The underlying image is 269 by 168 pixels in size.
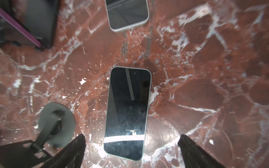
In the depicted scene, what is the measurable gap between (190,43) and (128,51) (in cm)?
10.4

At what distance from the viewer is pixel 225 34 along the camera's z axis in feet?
0.490

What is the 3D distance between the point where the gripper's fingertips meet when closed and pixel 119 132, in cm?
8.5

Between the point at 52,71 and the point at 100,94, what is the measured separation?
11.3 centimetres

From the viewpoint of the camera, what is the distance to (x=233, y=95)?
0.484 feet

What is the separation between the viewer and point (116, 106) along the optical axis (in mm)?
171

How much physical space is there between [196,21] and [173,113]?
0.485 ft

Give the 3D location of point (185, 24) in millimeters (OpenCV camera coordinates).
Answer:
(91, -94, 158)

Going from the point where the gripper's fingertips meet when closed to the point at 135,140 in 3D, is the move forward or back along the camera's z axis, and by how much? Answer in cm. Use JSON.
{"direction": "forward", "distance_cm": 7.2}

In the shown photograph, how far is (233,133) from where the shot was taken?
0.147m

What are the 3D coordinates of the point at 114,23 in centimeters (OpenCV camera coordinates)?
(-3.0, -10.4, 17.0)

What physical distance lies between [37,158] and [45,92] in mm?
110

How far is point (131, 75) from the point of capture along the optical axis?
0.163 meters

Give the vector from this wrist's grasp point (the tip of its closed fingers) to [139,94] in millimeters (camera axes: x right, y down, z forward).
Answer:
(16, -35, 68)

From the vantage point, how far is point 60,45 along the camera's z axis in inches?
7.56

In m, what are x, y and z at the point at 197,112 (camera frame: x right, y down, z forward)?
(0.109, 0.042, 0.155)

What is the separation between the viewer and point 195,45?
0.156 metres

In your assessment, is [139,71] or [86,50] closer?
[139,71]

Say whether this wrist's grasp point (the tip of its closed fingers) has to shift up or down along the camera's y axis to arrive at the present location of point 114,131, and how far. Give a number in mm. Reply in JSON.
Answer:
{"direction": "down", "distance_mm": 30}

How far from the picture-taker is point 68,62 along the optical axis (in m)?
0.190

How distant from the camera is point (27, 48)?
0.669ft

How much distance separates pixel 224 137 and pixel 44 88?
34.0 centimetres

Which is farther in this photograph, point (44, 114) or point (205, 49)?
point (44, 114)

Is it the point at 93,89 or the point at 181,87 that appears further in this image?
the point at 93,89

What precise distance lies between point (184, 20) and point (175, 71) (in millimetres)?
82
